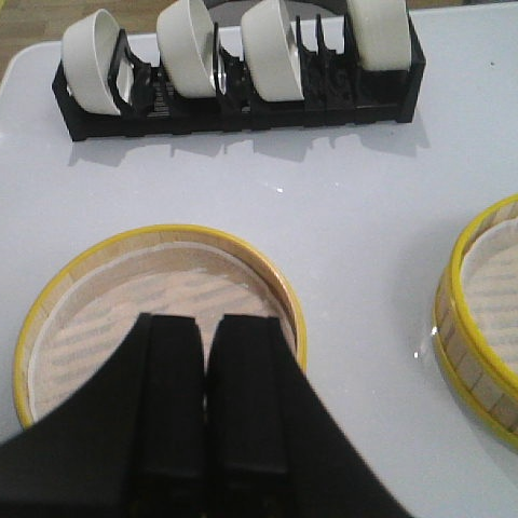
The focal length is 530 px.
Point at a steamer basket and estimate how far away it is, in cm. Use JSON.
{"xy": [199, 272], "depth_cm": 48.0}
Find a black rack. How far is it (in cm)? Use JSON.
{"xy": [342, 94], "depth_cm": 61.7}
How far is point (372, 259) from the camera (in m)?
0.498
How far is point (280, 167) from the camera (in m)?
0.585
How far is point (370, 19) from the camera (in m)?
0.537
